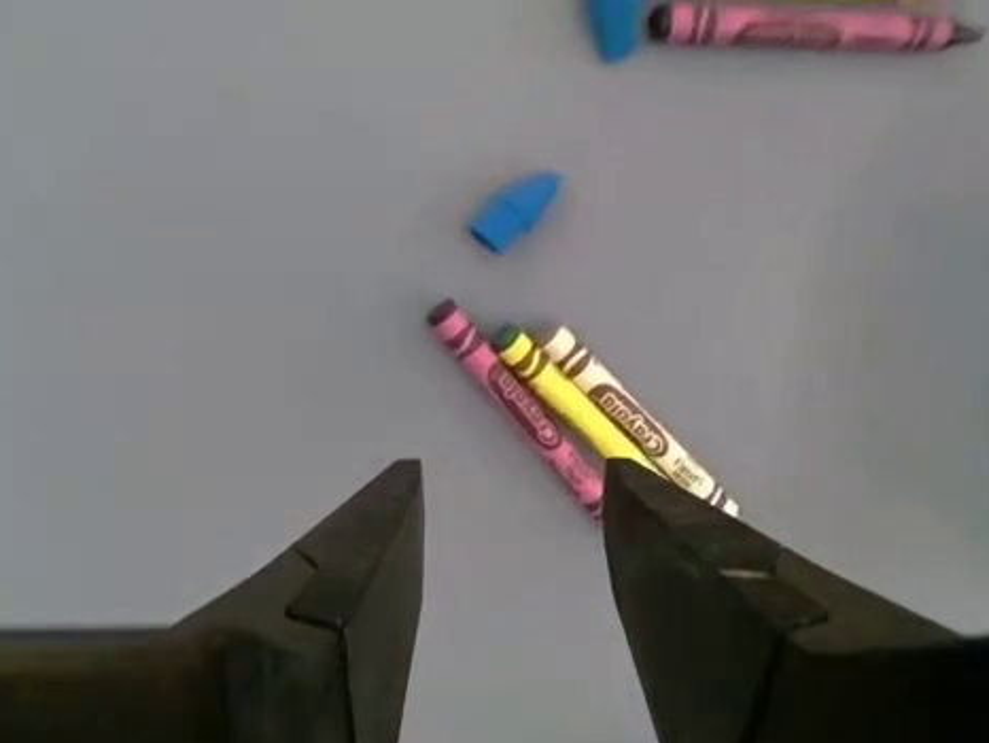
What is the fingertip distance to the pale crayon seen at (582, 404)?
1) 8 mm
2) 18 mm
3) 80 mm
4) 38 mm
3
